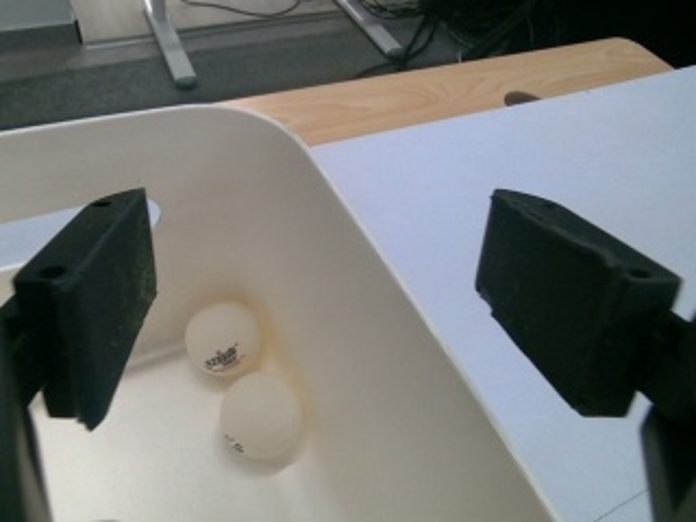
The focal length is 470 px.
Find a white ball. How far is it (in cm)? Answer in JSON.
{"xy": [259, 409], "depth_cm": 24.0}
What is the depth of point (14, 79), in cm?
142.9
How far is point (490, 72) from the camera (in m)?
0.527
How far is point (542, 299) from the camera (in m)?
0.091
